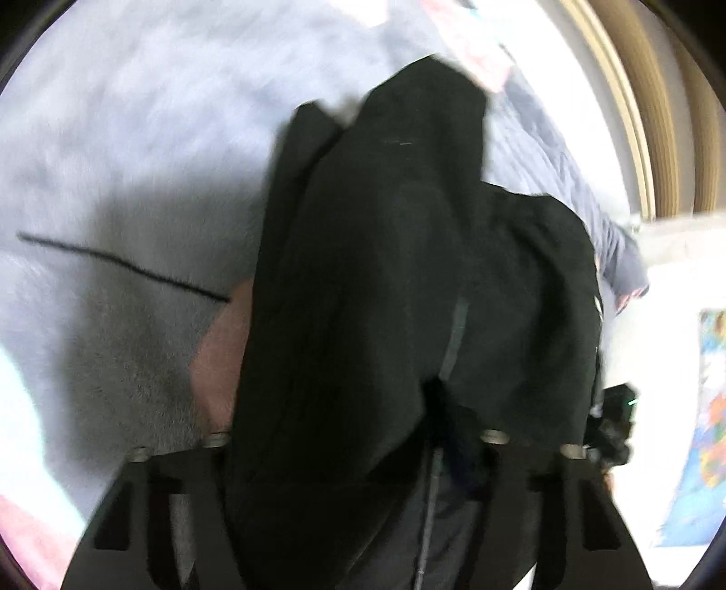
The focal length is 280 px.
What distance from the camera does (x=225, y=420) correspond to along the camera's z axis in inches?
4.13

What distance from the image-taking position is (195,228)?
0.10 m

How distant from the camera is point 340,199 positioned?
0.324ft

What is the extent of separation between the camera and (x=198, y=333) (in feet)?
0.33

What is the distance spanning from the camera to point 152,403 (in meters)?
0.09

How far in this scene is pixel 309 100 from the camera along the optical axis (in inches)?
4.98

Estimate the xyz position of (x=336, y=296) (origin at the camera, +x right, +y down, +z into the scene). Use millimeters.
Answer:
(-7, -4, 92)

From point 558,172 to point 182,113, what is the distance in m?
0.66

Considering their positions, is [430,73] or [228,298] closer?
[228,298]

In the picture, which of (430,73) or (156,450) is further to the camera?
(430,73)

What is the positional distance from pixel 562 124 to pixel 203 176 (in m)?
0.82

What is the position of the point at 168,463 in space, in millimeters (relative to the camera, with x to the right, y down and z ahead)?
(-58, 47, 62)

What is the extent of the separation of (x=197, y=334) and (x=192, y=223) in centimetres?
4.7

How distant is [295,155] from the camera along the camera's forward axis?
0.12 meters

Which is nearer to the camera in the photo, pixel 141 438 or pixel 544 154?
pixel 141 438

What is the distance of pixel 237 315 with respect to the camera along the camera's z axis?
4.33 inches

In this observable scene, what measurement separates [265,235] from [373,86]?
14.2cm
